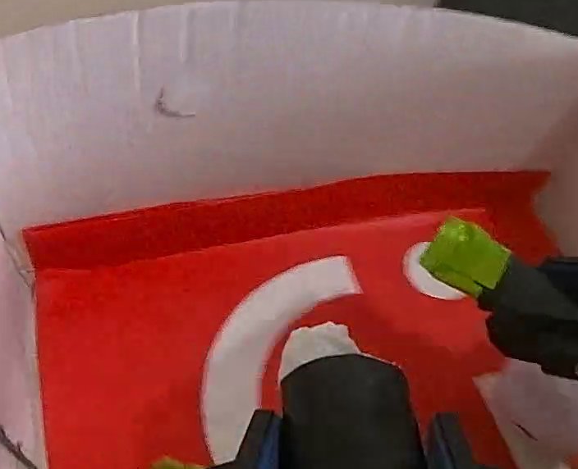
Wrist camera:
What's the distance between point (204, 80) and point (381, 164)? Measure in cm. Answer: 8.7 centimeters.
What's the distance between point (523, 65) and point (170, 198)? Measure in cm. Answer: 15.4 centimeters.
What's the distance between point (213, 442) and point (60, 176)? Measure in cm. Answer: 10.7 centimeters.
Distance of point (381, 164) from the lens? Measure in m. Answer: 0.213 meters.
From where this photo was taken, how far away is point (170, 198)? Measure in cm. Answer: 19.3 centimeters.
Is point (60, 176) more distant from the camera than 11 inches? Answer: No.
